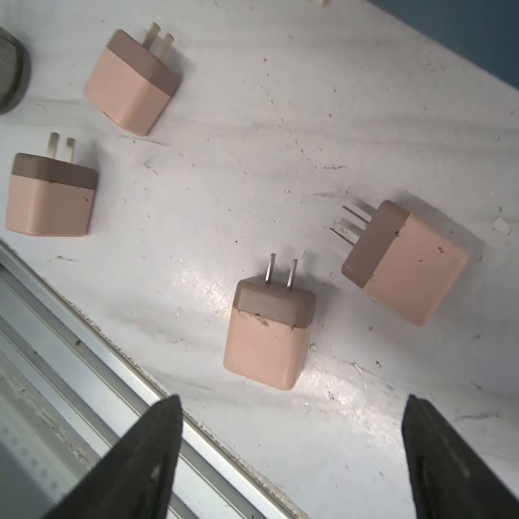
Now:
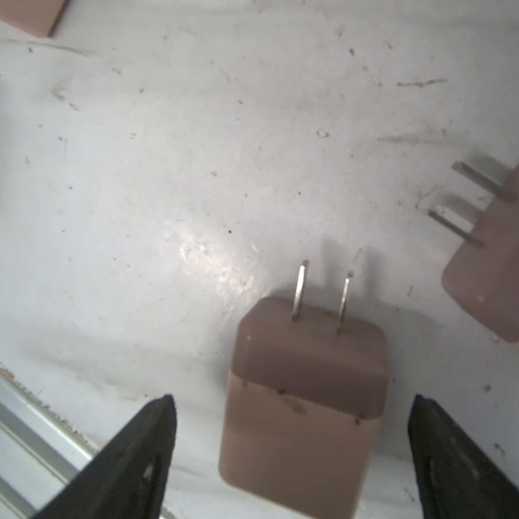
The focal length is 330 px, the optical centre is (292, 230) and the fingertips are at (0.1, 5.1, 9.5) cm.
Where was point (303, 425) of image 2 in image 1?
[267, 331]
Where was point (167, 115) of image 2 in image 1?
[206, 179]
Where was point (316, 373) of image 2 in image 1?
[274, 305]
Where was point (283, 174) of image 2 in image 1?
[266, 211]
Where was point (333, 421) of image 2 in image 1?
[280, 329]
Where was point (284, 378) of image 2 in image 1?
[258, 308]
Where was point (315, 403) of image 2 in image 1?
[273, 320]
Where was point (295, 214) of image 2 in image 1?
[272, 232]
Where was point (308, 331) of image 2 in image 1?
[273, 288]
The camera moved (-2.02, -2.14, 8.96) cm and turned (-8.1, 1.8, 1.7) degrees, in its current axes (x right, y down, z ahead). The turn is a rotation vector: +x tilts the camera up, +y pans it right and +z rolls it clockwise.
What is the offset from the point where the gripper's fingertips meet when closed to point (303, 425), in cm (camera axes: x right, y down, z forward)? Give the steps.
Same point in image 1: (267, 331)
Lens distortion: small
Without the rotation = (267, 331) rotated by (8.1, -1.8, -1.7) degrees = (260, 283)
Parallax in y = 283 - 425 = -142 px
Pixels from centre = 283 - 230 = 53 px
Depth = (focal length * move down - pixels from centre * move ahead) / parallax = (330 * (-2.14) - 53 * 8.96) / (-142) = (-706.2 - 474.88) / (-142) = -1181.08 / (-142) = 8.3 cm
Right of the camera ~ 0.3 cm
Down from the camera ~ 4.6 cm
From the fingertips = (right, down, depth) - fingertips = (0.3, 4.6, 8.3) - (0.1, 5.1, 9.5) = (0.2, -0.5, -1.2) cm
Is that point where the fingertips would close? yes
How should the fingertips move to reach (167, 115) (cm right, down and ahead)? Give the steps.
Same point in image 1: (206, 179)
Lens distortion: small
Without the rotation = (206, 179) rotated by (8.1, -1.8, -1.7) degrees = (190, 132)
Parallax in x = 190 - 167 = 23 px
Pixels from centre = 190 - 292 = -102 px
Depth = (focal length * move right - pixels from centre * move ahead) / parallax = (330 * (-2.02) - (-102) * 8.96) / 23 = (-666.6 - (-913.92)) / 23 = 247.32 / 23 = 10.8 cm
Right of the camera ~ -4.0 cm
Down from the camera ~ -3.5 cm
From the fingertips = (right, down, depth) - fingertips = (-4.0, -3.5, 10.8) - (0.1, 5.1, 9.5) = (-4.1, -8.6, 1.3) cm
Is that point where the fingertips would close? no
